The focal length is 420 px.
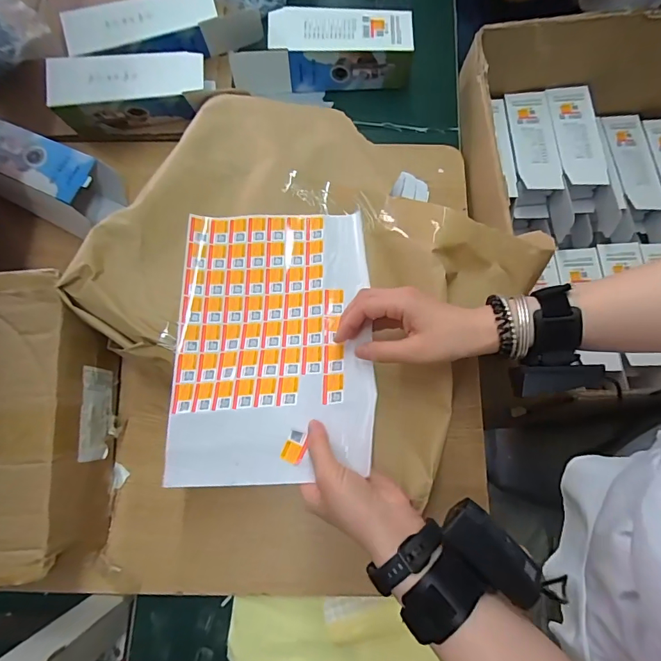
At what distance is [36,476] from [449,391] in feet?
1.370

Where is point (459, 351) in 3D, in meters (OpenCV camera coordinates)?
(0.108, 0.018, 0.355)

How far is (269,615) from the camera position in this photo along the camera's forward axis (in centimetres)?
49.2

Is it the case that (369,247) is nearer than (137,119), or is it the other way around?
(369,247)

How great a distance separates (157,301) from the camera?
1.504 feet

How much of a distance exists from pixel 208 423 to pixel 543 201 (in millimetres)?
634

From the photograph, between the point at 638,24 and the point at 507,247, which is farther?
the point at 638,24

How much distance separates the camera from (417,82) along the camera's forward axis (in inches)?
25.25

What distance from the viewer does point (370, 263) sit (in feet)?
1.549

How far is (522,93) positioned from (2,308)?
81.8cm

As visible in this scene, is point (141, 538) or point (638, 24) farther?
point (638, 24)

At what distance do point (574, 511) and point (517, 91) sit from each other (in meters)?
0.666

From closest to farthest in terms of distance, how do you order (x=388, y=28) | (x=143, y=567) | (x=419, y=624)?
(x=419, y=624) < (x=143, y=567) < (x=388, y=28)

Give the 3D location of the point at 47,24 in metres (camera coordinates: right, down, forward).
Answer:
(-0.434, -0.471, 0.652)

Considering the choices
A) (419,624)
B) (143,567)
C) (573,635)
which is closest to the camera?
(419,624)

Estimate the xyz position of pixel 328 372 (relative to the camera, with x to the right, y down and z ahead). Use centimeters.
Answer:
(-0.2, 4.0, 40.8)

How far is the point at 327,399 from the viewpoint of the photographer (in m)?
0.393

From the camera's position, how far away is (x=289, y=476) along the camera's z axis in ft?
1.214

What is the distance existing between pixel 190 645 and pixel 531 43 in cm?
93.0

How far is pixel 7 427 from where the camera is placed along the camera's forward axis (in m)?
0.425

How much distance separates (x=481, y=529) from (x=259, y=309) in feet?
0.960

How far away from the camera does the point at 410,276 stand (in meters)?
0.447

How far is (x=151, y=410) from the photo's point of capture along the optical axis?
53.9cm
